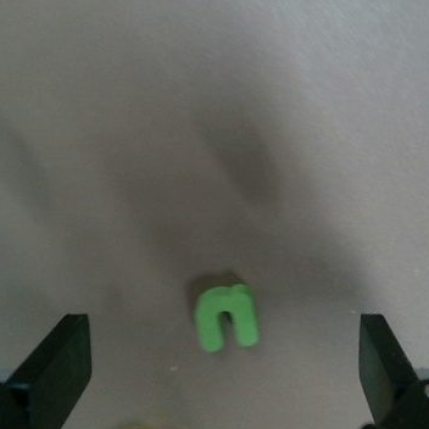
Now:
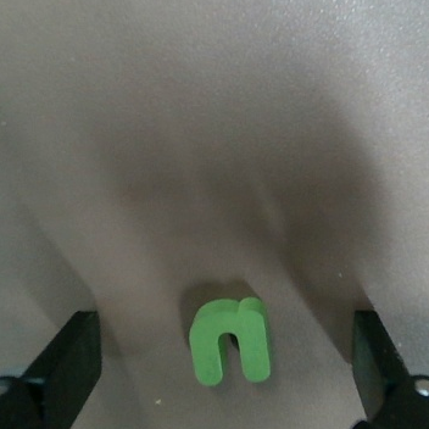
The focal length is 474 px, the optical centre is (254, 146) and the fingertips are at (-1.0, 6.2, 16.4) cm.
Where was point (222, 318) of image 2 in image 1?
[219, 301]
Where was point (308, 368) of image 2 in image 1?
[289, 335]
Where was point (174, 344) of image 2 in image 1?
[182, 322]
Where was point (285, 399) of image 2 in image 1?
[271, 358]
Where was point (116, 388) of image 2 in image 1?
[139, 359]
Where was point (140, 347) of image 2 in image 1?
[154, 326]
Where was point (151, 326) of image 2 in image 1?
[161, 308]
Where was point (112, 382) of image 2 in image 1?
[135, 354]
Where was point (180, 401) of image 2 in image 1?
[191, 366]
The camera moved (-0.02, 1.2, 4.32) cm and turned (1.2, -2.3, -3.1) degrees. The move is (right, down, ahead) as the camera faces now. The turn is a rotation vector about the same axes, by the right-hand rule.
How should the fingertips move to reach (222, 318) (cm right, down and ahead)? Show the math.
Same point in image 1: (219, 301)
Lens distortion: small
Without the rotation = (219, 301) rotated by (-1.2, 2.3, 3.1) degrees = (229, 310)
Shift in y = 310 - 318 = -8 px, too small to triangulate
Estimated depth: about 14.1 cm
Right of the camera = (x - centre x) * depth / focal length = (222 - 254) * 14.1 / 474 = -1.0 cm
Down from the camera = (y - centre y) * depth / focal length = (318 - 146) * 14.1 / 474 = 5.1 cm
Offset = (right, down, depth) - fingertips = (-1.0, 5.1, 14.1) - (-1.0, 6.2, 16.4) = (0.0, -1.1, -2.3) cm
Between the fingers? maybe
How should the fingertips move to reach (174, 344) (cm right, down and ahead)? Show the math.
Same point in image 1: (182, 322)
Lens distortion: small
Without the rotation = (182, 322) rotated by (-1.2, 2.3, 3.1) degrees = (191, 329)
Shift in x = 191 - 174 = 17 px
Pixels from centre = 191 - 254 = -63 px
Depth = (focal length * move right - pixels from centre * move ahead) / shift = (474 * (-0.02) - (-63) * 4.32) / 17 = (-9.48 - (-272.16)) / 17 = 262.68 / 17 = 15.5 cm
Right of the camera = (x - centre x) * depth / focal length = (174 - 254) * 15.5 / 474 = -2.6 cm
Down from the camera = (y - centre y) * depth / focal length = (344 - 146) * 15.5 / 474 = 6.5 cm
Offset = (right, down, depth) - fingertips = (-2.6, 6.5, 15.5) - (-1.0, 6.2, 16.4) = (-1.6, 0.3, -0.9) cm
Between the fingers? yes
